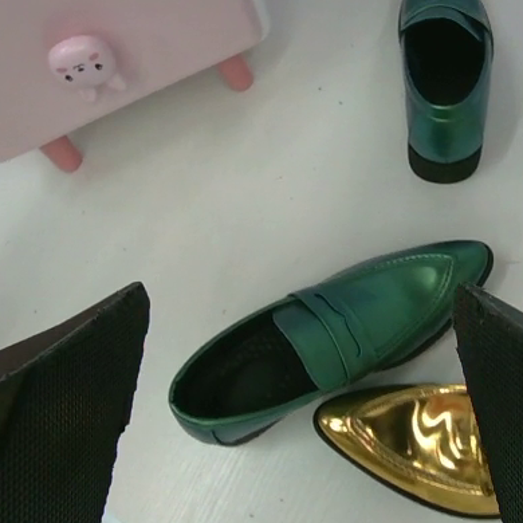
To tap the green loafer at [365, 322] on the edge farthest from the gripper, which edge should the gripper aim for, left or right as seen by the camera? right
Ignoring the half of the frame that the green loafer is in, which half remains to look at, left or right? left
